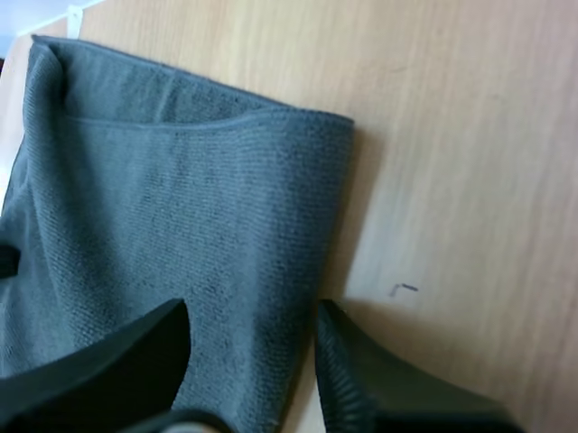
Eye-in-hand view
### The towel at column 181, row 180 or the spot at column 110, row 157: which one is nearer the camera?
the towel at column 181, row 180

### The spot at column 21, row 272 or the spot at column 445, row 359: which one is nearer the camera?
the spot at column 445, row 359

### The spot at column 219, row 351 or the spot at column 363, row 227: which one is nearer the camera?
the spot at column 363, row 227

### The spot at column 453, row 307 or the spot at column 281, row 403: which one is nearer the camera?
the spot at column 453, row 307

